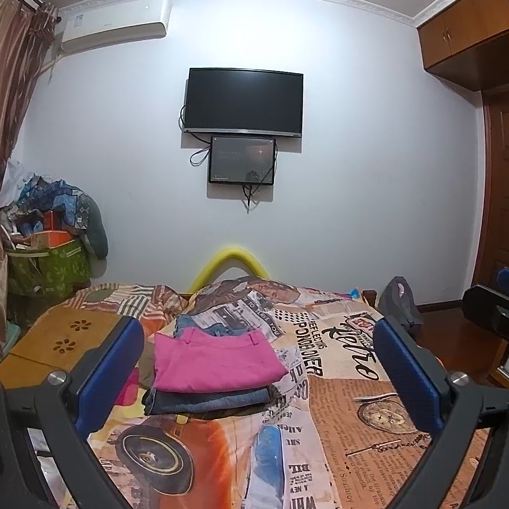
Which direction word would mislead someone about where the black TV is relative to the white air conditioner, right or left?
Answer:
Left.
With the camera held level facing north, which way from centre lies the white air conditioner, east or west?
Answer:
West.
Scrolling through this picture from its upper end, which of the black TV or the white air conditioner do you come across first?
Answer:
The white air conditioner.
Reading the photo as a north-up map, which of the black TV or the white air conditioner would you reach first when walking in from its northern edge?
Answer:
The white air conditioner.
